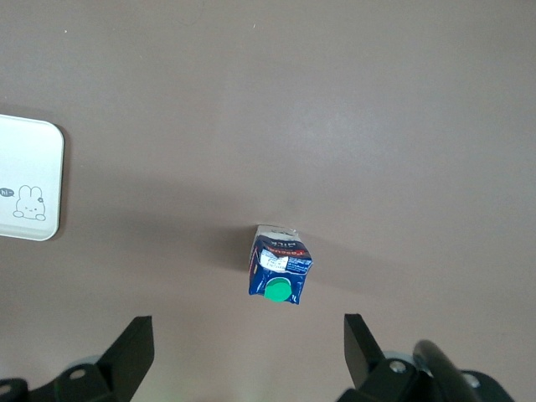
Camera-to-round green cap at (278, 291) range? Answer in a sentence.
The camera is 413 mm from the round green cap at (278, 291).

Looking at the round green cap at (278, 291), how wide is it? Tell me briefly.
Close to 33 mm.

